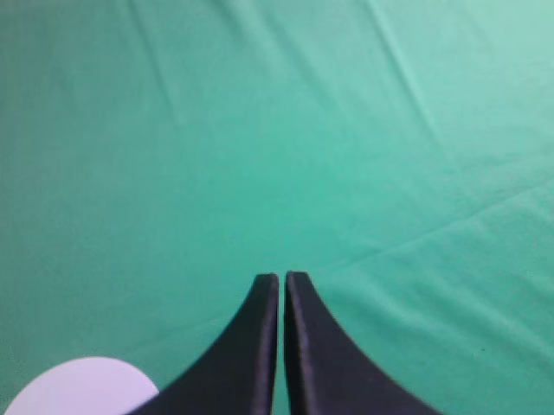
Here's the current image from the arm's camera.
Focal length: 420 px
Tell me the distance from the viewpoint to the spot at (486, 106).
16.5in
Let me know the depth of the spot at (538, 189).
15.7in
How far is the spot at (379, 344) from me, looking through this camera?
13.7in
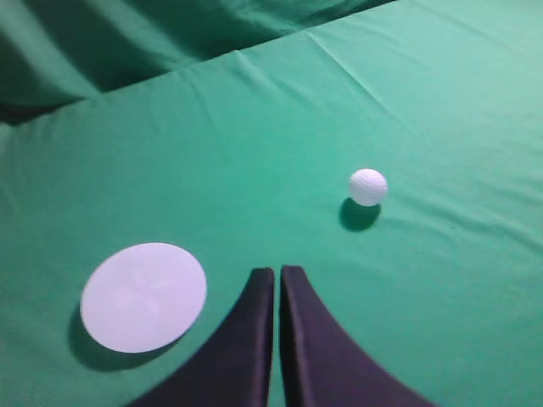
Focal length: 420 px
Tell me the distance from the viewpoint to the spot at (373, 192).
16.8in
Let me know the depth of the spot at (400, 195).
18.1in
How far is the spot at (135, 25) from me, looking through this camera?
26.7in
